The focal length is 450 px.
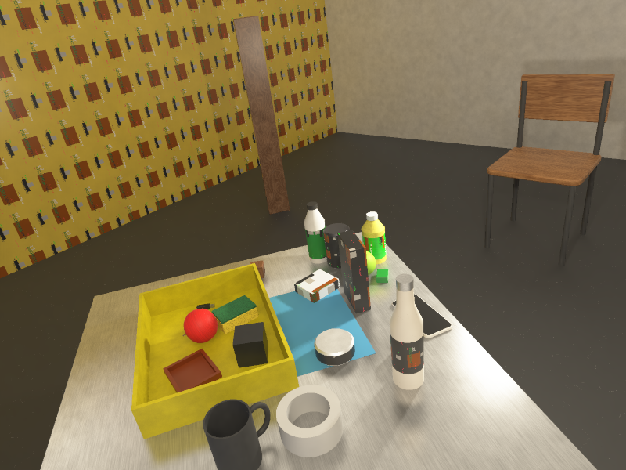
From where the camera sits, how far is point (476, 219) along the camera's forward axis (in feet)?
9.22

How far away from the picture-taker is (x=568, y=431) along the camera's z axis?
4.746 feet

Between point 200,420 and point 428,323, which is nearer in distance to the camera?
point 200,420

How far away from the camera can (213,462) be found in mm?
762

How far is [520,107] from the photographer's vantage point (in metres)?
2.43

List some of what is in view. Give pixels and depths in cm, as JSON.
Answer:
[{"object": "bottle", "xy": [407, 337], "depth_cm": 79.0}, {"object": "mug", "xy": [239, 444], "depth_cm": 69.4}, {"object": "box", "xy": [354, 271], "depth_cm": 102.1}, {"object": "block", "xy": [382, 276], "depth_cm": 117.2}]

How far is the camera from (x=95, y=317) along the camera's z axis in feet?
3.93

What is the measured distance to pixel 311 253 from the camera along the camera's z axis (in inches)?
51.04

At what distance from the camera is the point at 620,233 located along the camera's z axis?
246.2 centimetres

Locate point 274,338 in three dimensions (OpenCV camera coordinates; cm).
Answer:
(-8.9, 23.7, 102.5)

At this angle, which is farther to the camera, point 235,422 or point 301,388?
point 301,388

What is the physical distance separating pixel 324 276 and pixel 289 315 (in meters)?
0.15

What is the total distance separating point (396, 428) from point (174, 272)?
215.0 cm

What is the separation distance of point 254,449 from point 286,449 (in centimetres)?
6.8

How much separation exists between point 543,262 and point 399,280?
1.85 m

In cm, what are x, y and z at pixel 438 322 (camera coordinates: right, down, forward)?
(27.9, 19.4, 99.6)

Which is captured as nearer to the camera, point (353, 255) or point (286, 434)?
point (286, 434)

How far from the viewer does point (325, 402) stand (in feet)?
2.62
